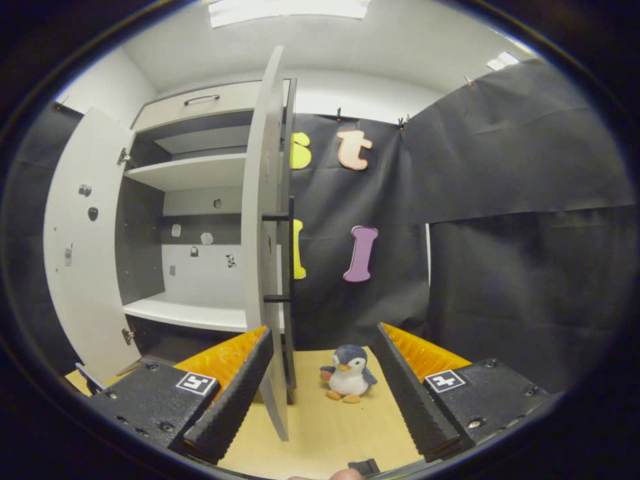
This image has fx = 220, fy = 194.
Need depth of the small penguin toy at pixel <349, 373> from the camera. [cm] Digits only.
60.7
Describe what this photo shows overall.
A wide fisheye view shows a gripper with two black and orange fingers reaching over a light wooden surface where a small plush penguin sits. To the left is a grey and white cabinet with its doors open and shelves visible. Black sheeting with colourful letters on it covers the wall behind.
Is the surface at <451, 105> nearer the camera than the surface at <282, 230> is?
No.
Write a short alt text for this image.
A plush penguin sits between gripper fingers beside an open grey and white cabinet.
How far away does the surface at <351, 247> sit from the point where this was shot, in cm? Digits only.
105.6
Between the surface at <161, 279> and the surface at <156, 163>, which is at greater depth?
surface at <161, 279>
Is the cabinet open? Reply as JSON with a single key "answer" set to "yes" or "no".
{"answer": "yes"}
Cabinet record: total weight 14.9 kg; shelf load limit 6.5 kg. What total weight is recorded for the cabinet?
14.9 kg
